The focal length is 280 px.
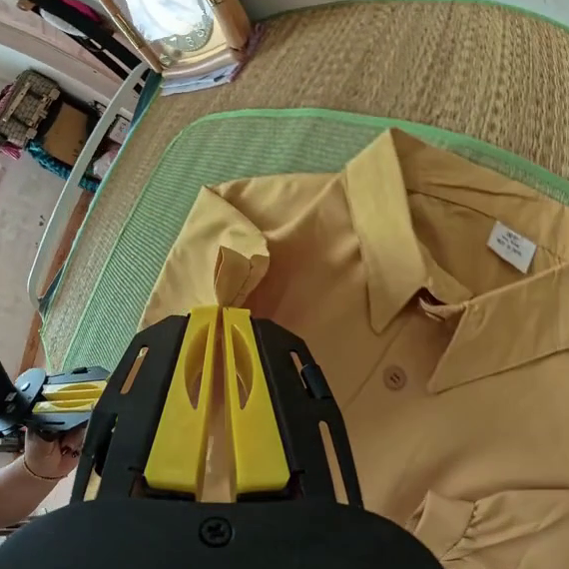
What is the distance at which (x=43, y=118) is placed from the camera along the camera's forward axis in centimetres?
107.3

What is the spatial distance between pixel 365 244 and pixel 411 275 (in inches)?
1.47

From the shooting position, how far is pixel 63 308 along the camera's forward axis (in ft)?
1.710

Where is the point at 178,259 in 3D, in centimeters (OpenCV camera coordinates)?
(-11.7, -3.0, 29.5)

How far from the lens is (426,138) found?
206 mm

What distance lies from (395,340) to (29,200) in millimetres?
2735

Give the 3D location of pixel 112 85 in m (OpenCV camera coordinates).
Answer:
(-0.853, -1.147, 1.133)

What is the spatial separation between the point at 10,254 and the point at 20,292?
44.0 centimetres

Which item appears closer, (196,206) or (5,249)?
(196,206)

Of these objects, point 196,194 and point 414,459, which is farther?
point 196,194

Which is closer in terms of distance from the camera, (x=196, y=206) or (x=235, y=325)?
(x=235, y=325)

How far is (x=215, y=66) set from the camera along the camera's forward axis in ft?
1.343

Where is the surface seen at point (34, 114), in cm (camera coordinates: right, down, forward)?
(-133.5, -106.5, 101.0)

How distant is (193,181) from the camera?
1.189 ft

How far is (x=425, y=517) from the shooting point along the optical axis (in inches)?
5.02

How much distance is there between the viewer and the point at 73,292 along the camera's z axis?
50.8cm

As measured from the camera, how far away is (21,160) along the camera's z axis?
4.748 ft

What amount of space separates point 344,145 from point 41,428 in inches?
14.03

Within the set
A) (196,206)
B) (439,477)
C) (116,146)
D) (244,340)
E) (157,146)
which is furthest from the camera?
(116,146)

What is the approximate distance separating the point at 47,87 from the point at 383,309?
6.504 feet

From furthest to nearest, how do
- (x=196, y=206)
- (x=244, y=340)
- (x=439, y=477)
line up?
(x=196, y=206)
(x=439, y=477)
(x=244, y=340)

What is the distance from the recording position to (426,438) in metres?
0.148

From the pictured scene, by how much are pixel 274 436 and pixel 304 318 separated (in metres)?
0.147
